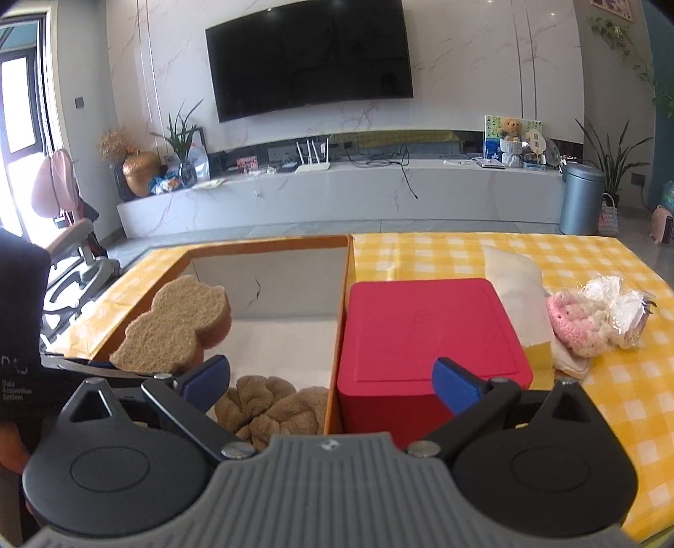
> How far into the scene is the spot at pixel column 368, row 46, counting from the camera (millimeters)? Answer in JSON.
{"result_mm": 1304}
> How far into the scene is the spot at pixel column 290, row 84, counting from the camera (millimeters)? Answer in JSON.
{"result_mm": 1492}
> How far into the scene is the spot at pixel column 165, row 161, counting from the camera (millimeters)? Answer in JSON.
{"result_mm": 1950}
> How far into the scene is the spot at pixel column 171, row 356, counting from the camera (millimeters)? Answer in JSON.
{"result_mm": 197}
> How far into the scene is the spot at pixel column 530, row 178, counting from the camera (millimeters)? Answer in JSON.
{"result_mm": 1375}
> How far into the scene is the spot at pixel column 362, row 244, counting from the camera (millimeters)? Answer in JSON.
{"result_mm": 561}
